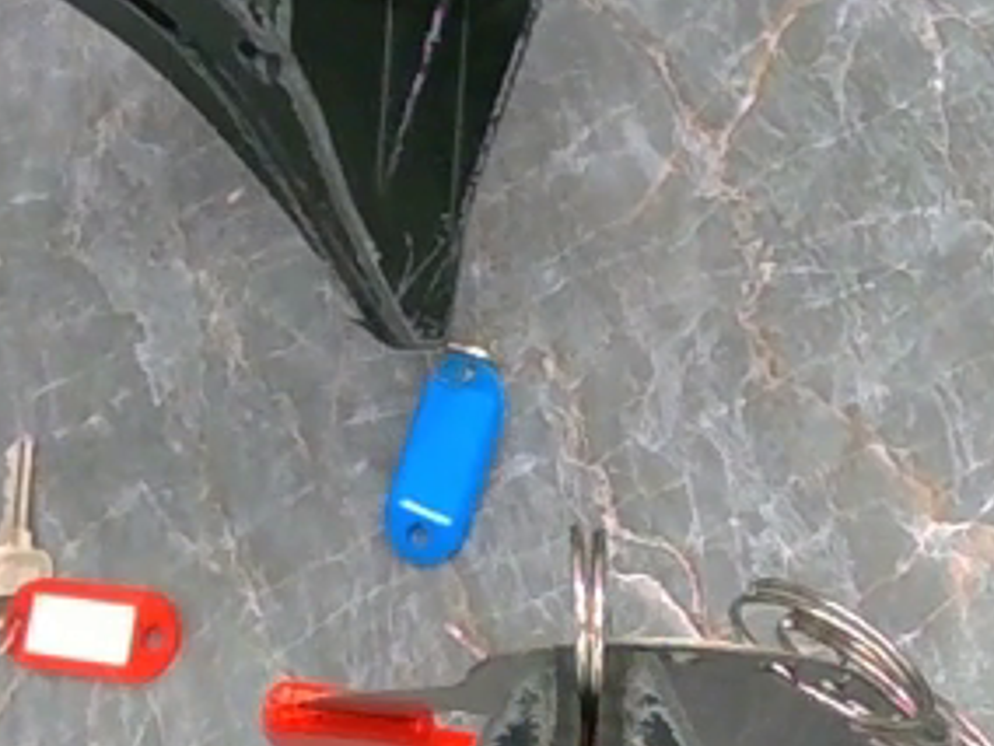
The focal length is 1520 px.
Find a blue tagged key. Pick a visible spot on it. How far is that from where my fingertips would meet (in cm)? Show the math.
Where the fingertips would meet: at (592, 688), depth ≈ 14.9 cm
Blue tagged key: at (460, 415), depth ≈ 34.0 cm
Ahead = object depth - fingertip depth = 34.0 - 14.9 = 19.1 cm
Right of the fingertips ≈ -3.2 cm
Down from the fingertips ≈ -3.7 cm
Distance = √(ahead² + right² + down²) = √(19.1² + (-3.2)² + (-3.7)²) = 19.7 cm
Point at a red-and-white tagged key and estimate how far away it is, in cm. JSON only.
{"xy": [89, 632], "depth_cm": 36.2}
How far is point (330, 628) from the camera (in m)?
0.348
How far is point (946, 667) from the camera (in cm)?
30.4
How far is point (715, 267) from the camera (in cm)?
35.0
